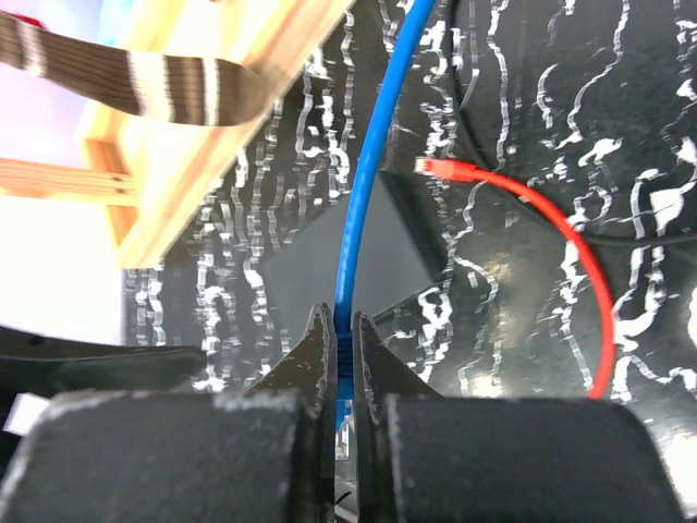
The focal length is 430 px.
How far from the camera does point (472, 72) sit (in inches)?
12.06

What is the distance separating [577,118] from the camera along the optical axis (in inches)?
10.42

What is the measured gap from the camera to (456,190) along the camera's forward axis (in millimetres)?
316

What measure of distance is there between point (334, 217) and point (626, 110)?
213 mm

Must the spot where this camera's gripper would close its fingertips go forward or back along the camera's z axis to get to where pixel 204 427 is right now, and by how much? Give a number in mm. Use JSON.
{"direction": "back", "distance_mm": 116}

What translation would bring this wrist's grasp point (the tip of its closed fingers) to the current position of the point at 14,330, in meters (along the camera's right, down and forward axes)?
(-0.165, 0.012, 0.059)

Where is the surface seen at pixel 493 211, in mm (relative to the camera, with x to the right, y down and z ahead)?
(99, -38, 300)

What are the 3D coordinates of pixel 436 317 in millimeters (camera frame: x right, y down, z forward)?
(64, 40, 329)

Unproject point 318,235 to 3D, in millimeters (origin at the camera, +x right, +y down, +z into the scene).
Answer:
(-29, -26, 368)

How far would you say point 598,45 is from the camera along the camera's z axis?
0.257m

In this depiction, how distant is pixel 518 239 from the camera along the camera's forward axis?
289 millimetres

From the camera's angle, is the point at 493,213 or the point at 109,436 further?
the point at 493,213

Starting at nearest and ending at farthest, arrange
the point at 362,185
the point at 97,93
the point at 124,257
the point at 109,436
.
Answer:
the point at 109,436, the point at 362,185, the point at 97,93, the point at 124,257

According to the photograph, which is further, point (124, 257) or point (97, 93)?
point (124, 257)

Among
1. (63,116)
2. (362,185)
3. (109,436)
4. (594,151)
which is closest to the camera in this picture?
(109,436)

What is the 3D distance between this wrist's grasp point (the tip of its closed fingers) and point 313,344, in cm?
4.2

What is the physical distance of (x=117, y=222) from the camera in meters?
0.584

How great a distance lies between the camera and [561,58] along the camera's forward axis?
10.61 inches

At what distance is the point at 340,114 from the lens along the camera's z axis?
0.383 m

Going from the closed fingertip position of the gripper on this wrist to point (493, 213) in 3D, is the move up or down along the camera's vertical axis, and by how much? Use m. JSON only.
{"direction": "up", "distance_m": 0.057}

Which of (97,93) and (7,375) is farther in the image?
(97,93)

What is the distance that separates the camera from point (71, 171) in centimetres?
56.2

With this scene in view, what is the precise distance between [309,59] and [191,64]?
11.9cm

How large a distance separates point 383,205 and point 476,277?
0.285 ft

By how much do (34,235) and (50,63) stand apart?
451mm

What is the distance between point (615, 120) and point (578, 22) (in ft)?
0.223
